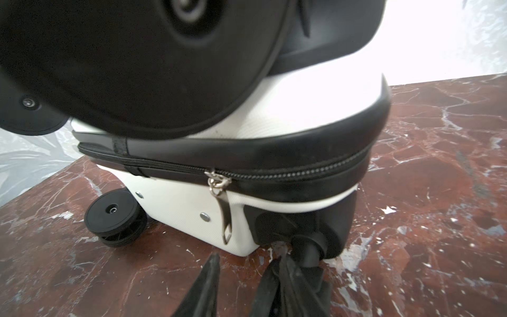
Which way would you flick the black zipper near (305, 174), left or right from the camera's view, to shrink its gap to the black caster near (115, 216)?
Left
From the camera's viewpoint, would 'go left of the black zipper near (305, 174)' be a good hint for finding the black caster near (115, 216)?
Yes
